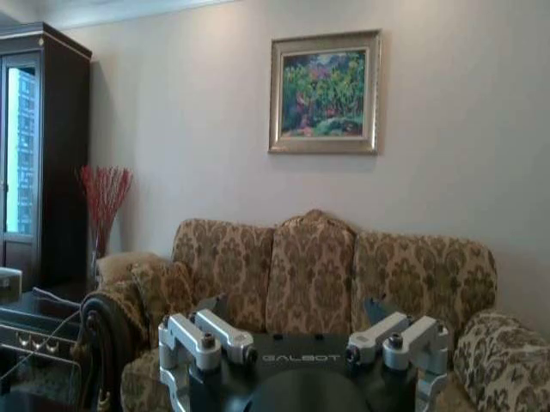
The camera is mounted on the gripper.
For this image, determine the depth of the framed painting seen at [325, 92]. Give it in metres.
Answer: approximately 2.076 m
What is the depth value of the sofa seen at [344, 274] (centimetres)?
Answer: approximately 173.9 cm
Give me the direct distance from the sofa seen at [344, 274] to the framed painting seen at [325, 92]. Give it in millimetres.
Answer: approximately 1017 mm
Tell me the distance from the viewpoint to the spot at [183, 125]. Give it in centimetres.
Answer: approximately 241.5 cm
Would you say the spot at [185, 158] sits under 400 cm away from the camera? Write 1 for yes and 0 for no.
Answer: 1
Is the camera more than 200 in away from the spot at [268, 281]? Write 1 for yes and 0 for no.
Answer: 0
